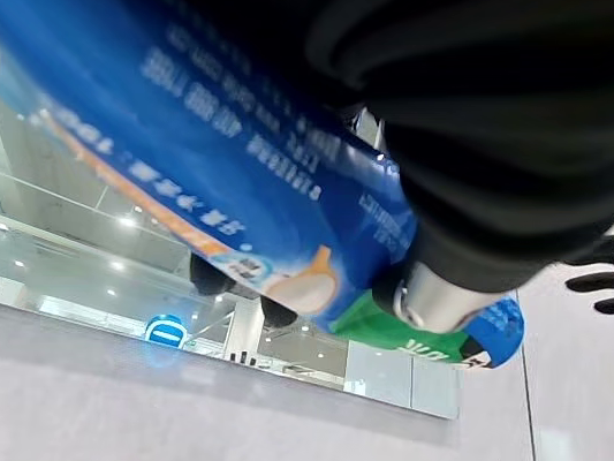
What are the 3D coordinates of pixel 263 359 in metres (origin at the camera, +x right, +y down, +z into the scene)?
(-0.052, 0.153, 0.411)

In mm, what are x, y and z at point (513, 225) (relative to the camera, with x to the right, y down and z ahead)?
(34, -1, 59)

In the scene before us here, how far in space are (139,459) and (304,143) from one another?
1.172 feet

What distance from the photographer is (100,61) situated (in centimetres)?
6.4

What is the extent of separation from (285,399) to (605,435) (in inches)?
28.46

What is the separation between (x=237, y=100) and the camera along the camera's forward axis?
76mm

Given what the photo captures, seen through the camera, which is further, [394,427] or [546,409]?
[546,409]

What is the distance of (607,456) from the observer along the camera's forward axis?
65.9cm

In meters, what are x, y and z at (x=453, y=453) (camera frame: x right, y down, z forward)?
(0.220, 0.336, 0.509)

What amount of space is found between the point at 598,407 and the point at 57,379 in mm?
955

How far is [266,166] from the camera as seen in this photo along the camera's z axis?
0.280 feet

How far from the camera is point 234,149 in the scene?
0.264ft

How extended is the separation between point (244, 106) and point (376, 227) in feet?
0.164

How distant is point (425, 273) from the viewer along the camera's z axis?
8.7 centimetres

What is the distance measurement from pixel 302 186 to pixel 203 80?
0.107 feet

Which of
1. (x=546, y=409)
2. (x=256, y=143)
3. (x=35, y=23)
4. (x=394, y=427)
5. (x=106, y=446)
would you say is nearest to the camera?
(x=35, y=23)

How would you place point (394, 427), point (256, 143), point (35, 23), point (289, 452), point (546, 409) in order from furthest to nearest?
point (546, 409)
point (394, 427)
point (289, 452)
point (256, 143)
point (35, 23)

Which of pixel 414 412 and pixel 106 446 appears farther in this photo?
pixel 414 412

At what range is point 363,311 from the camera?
0.121m

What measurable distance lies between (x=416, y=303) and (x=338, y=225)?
30 mm

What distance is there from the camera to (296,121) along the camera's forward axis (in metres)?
0.085

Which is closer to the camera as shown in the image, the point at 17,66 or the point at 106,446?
the point at 17,66

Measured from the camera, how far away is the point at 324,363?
1.482ft
